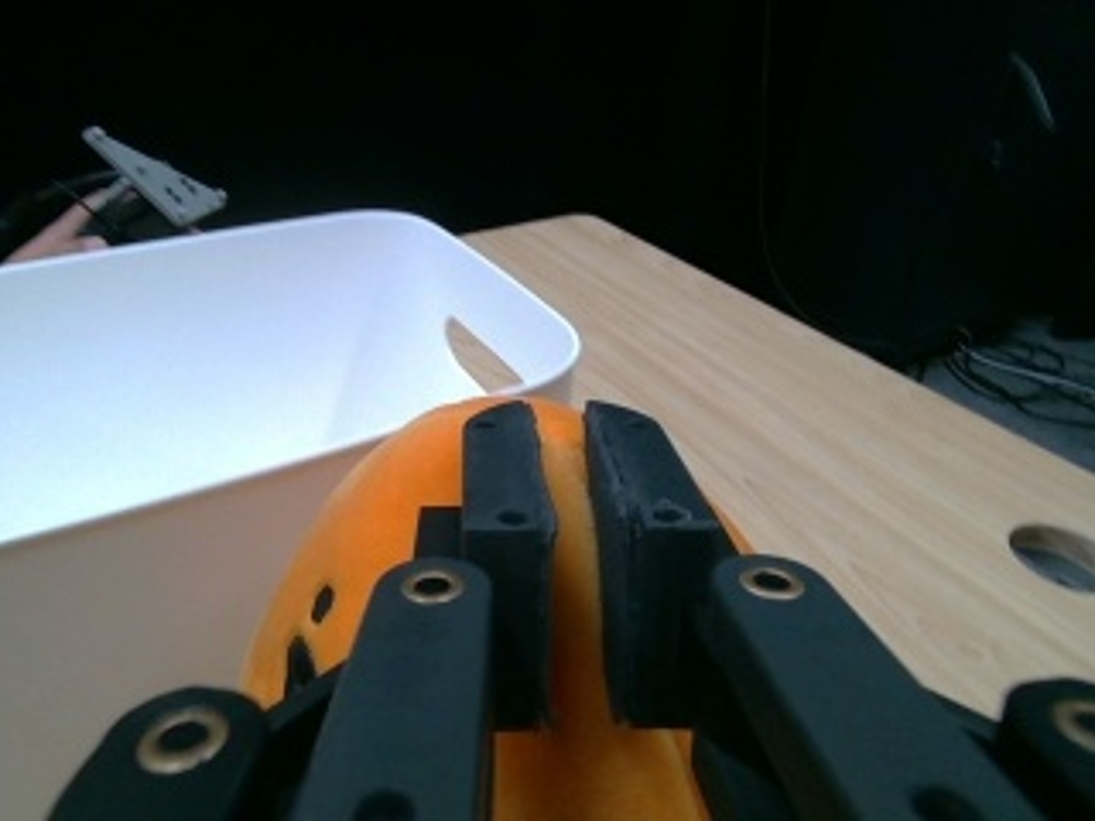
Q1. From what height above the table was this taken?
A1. About 271 millimetres

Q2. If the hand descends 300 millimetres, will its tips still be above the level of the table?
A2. No

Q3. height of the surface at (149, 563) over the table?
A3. About 133 millimetres

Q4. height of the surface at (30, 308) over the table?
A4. About 135 millimetres

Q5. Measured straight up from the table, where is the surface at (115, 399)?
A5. About 85 millimetres

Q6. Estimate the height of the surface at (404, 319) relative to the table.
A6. About 101 millimetres

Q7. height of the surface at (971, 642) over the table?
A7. About 0 millimetres

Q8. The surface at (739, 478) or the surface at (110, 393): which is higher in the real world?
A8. The surface at (110, 393)

